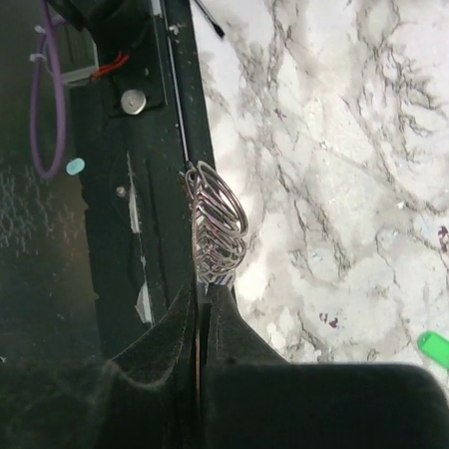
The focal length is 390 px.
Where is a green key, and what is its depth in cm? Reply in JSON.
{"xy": [436, 347], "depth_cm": 36.5}
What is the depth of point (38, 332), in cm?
44.2
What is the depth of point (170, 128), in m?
0.432
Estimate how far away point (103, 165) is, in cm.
44.2
